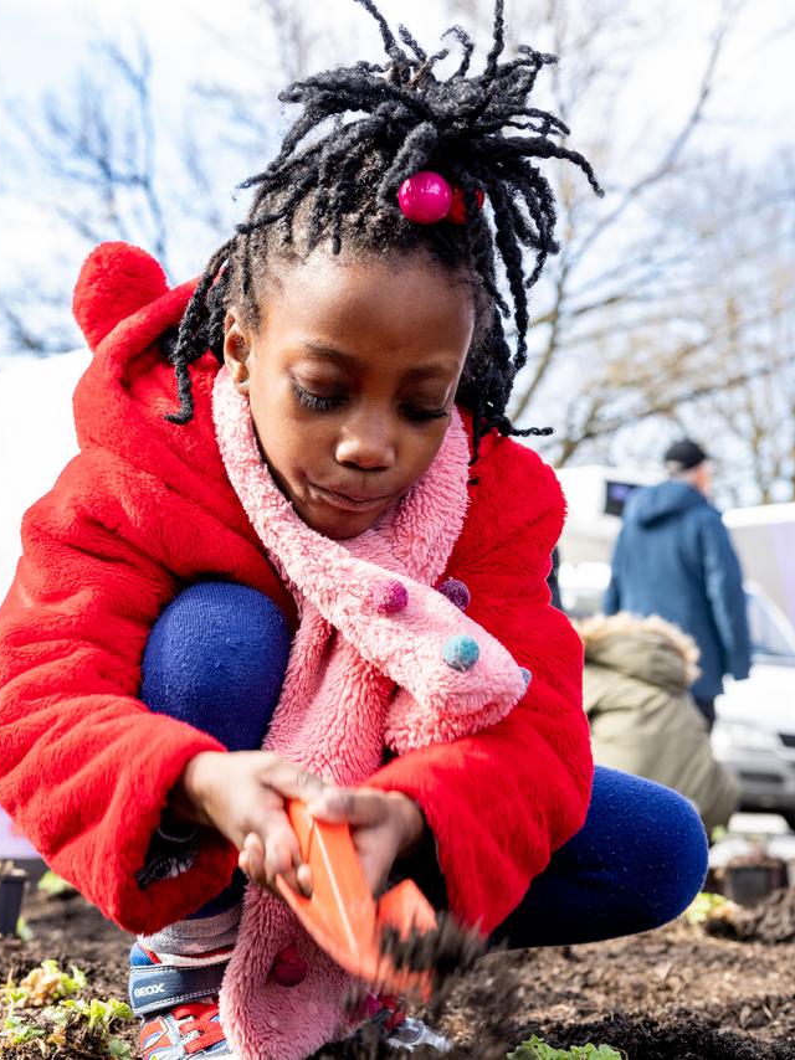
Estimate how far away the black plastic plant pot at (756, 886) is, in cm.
496.1
